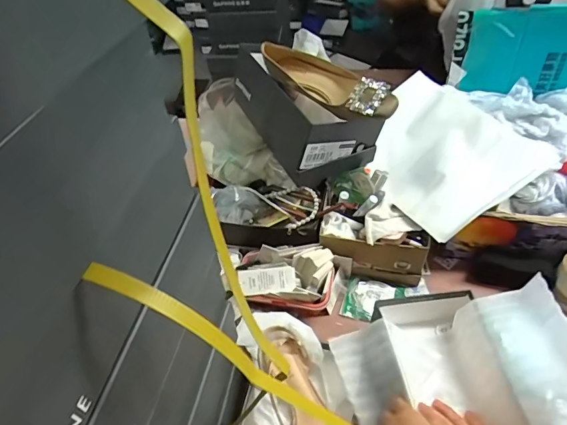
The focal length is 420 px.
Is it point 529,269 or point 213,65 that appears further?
point 213,65

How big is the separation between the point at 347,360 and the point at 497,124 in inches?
19.68

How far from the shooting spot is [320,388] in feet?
2.027

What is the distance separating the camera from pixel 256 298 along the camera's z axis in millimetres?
698

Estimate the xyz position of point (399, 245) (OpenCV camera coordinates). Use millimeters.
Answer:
(190, 54, 683)

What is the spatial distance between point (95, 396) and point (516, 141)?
761 mm

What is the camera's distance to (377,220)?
2.299 ft

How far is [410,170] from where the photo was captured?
2.708ft

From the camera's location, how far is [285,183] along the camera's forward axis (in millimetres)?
774

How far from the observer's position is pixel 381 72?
46.61 inches

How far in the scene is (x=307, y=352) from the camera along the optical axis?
0.632 meters

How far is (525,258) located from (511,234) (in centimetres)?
8.3

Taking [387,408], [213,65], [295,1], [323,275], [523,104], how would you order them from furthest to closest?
[295,1] → [213,65] → [523,104] → [323,275] → [387,408]

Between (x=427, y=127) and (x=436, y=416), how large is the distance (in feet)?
1.638

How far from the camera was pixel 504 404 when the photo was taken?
536mm

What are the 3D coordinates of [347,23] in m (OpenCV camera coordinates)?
(0.357, -1.060, 2.333)

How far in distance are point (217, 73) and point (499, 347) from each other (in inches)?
31.41

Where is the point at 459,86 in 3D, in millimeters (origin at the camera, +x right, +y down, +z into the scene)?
(369, -265, 871)

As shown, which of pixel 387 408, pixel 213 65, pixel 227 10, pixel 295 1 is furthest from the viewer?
pixel 295 1

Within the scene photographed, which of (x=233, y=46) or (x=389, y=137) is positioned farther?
(x=233, y=46)

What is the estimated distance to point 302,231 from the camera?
27.91 inches

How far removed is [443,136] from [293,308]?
427 mm

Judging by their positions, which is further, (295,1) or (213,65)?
(295,1)
